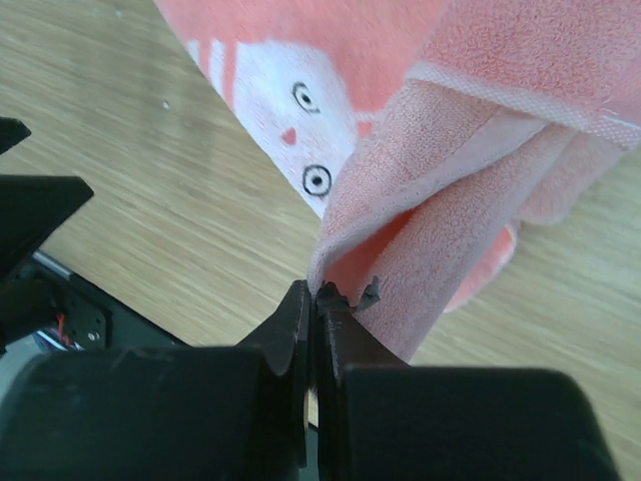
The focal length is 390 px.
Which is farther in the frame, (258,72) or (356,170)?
(258,72)

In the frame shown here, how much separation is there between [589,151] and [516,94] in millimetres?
52

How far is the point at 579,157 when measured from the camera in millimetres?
184

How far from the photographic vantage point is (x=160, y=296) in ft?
1.224

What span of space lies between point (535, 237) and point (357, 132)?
117mm

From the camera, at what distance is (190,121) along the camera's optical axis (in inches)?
11.60

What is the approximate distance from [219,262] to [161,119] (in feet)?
0.398

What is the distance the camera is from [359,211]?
14.5cm

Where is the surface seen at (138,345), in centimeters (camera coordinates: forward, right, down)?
(40.7, -19.1, 11.0)

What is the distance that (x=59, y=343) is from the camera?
471mm

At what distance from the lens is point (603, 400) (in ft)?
0.736

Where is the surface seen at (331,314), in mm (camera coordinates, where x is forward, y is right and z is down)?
(106, 2, 20)

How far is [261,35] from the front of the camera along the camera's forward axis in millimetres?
244

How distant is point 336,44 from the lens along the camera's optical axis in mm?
226

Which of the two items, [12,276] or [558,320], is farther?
[558,320]

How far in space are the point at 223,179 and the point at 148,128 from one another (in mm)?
81

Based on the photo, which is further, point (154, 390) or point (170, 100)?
point (170, 100)
